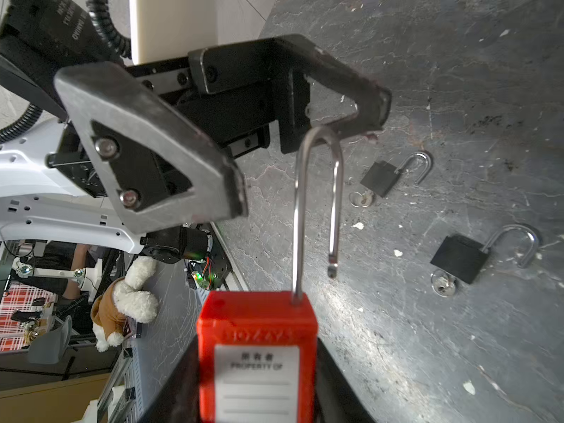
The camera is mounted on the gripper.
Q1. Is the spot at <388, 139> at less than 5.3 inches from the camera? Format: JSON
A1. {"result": false}

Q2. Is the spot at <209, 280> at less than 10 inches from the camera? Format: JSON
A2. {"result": false}

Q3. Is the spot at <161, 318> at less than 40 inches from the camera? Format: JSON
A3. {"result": true}

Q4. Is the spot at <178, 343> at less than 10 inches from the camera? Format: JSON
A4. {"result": false}

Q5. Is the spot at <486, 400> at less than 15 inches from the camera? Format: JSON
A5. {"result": true}

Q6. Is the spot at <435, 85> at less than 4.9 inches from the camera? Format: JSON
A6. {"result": false}

